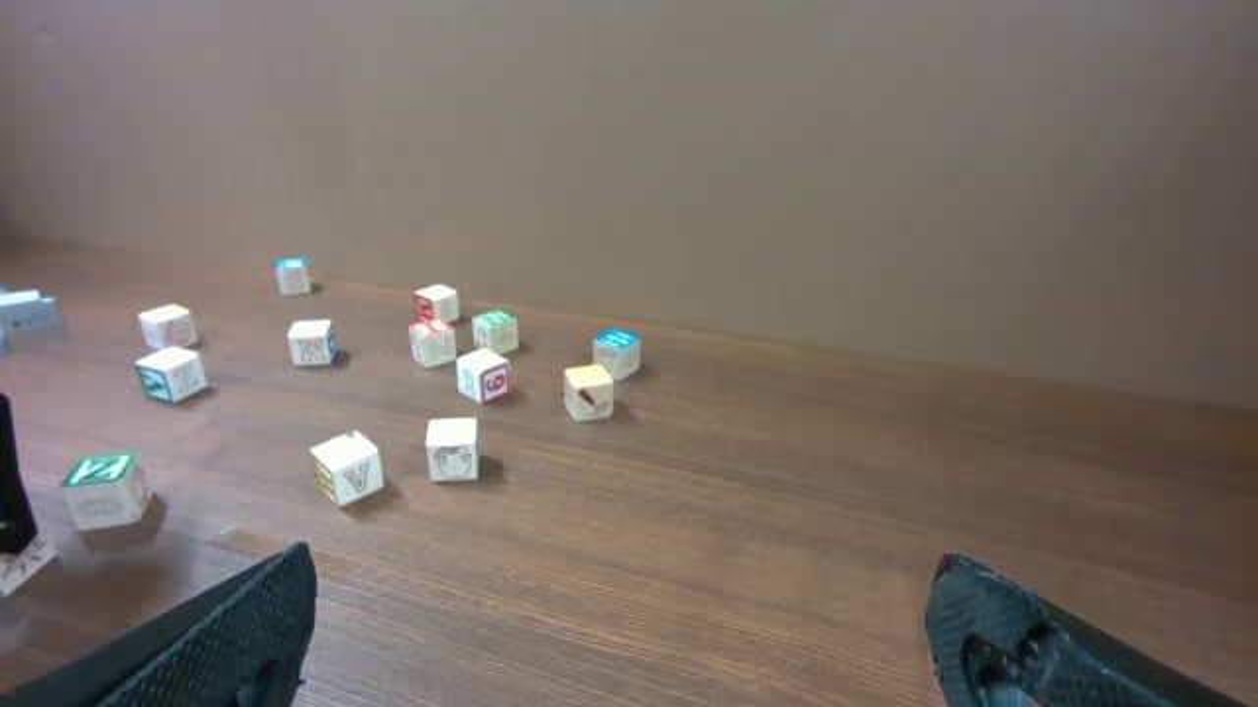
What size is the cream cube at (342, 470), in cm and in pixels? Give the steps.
True span: about 4.0 cm
Opposite edges: (317, 481), (378, 455)
Span in pixels = sqrt((378 - 317)^2 + (481 - 455)^2) = 66 px
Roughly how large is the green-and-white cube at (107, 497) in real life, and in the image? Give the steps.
True span: about 3.9 cm
Opposite edges: (101, 456), (111, 524)
Span in pixels = sqrt((111 - 101)^2 + (524 - 456)^2) = 69 px
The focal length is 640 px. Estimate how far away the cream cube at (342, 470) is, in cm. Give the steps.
Distance = focal length * true span / span in pixels = 640 * 4.0 / 66 = 38.8 cm
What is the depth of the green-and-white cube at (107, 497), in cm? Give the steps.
Distance = focal length * true span / span in pixels = 640 * 3.9 / 69 = 36.2 cm
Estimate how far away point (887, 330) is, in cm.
59.6
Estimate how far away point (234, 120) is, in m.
0.69
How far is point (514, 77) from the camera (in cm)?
58.9
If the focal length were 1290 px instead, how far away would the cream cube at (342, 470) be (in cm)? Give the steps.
Distance = focal length * true span / span in pixels = 1290 * 4.0 / 66 = 78.2 cm
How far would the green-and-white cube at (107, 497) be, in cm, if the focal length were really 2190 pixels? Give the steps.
Distance = focal length * true span / span in pixels = 2190 * 3.9 / 69 = 123.8 cm
